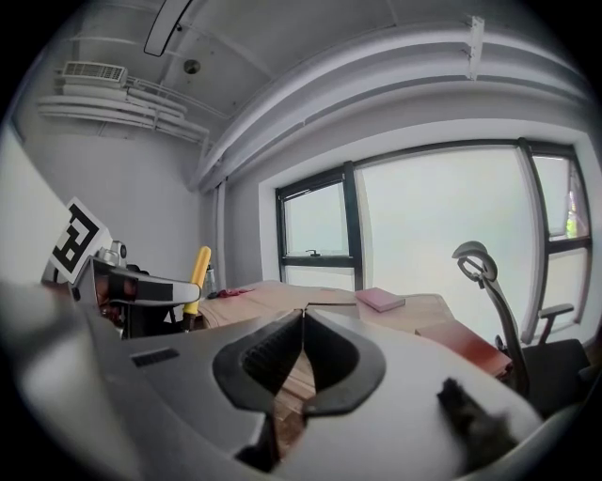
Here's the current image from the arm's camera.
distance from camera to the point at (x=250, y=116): 765 millimetres
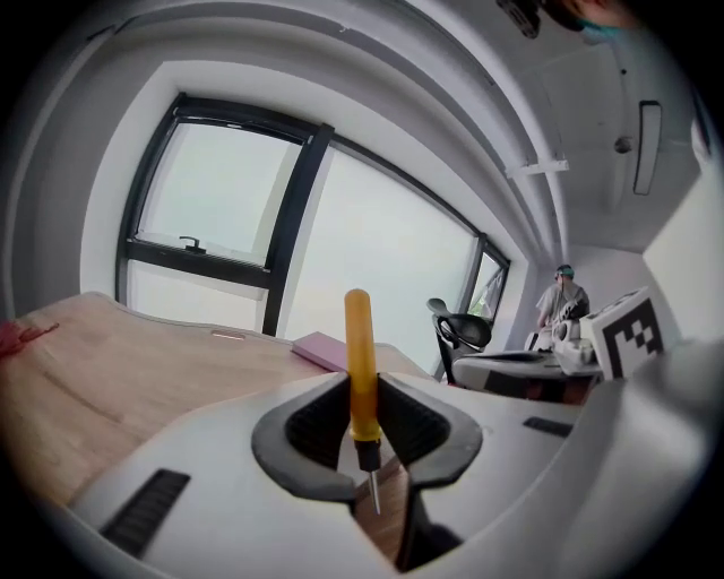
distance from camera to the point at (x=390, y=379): 93 millimetres
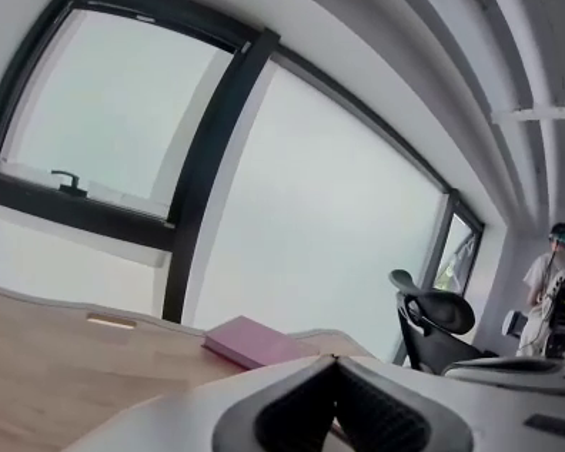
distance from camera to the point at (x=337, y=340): 619 millimetres
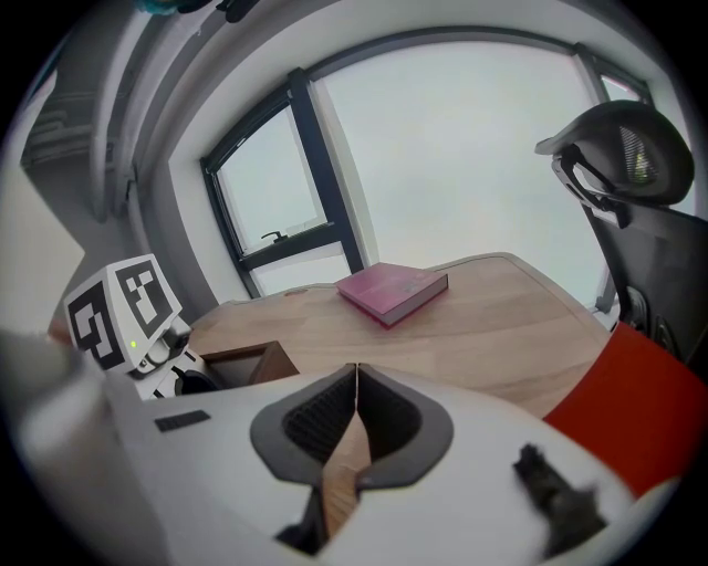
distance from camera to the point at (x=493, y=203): 604 millimetres
